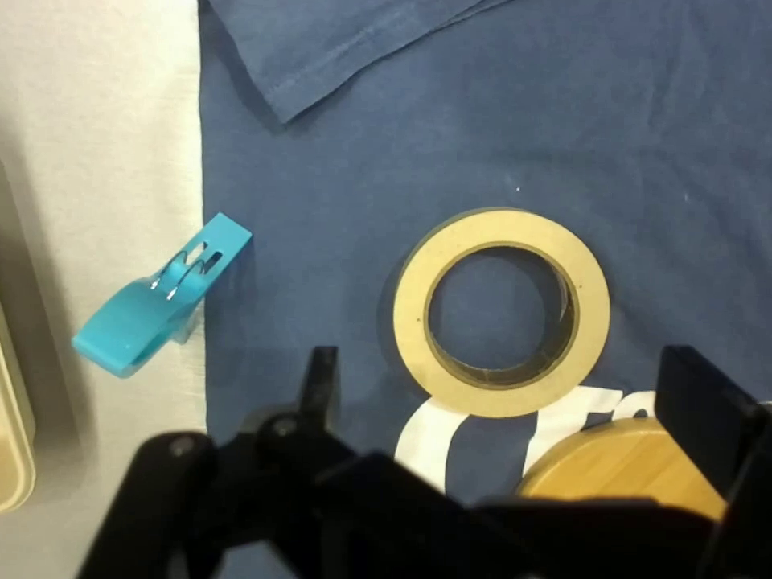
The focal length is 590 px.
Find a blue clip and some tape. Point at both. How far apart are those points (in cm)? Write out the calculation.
Blue clip: at (141, 318), depth ≈ 24.1 cm
Tape: at (506, 392), depth ≈ 32.9 cm
Offset in the image plane ≈ 17.4 cm
Depth offset = 32.9 - 24.1 = 8.8 cm
Distance = √(offset in the image plane² + depth offset²) = √(17.4² + 8.8²) = 19.5 cm
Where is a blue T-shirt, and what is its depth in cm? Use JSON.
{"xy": [674, 123], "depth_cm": 30.8}
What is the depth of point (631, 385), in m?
0.342
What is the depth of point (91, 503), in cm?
37.3
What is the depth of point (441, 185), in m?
0.318
